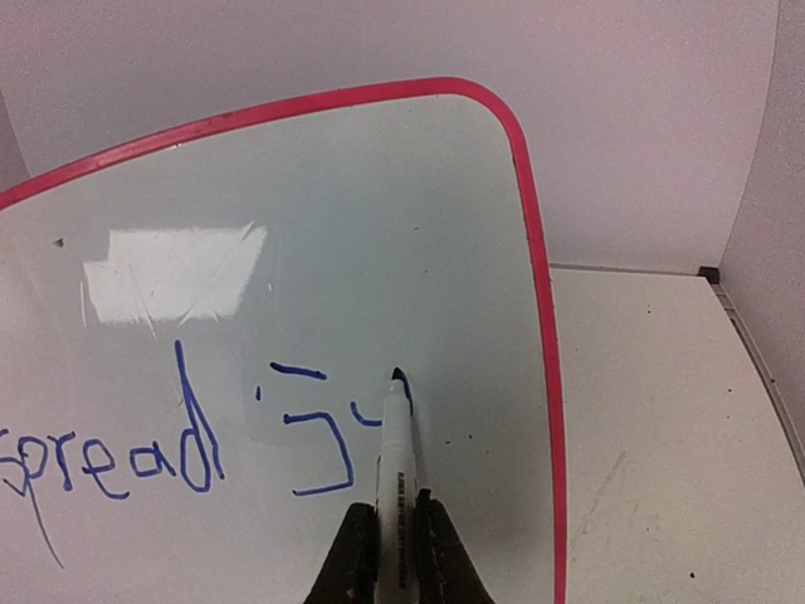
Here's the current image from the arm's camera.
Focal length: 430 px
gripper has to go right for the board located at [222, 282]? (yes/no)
No.
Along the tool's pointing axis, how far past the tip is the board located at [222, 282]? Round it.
The board located at [222, 282]: 5 cm.
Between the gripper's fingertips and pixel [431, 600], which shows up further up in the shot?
In the shot, the gripper's fingertips appear further up.
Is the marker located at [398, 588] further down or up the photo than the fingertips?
In the photo, the marker located at [398, 588] appears further down.
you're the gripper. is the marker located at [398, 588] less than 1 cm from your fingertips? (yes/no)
No.
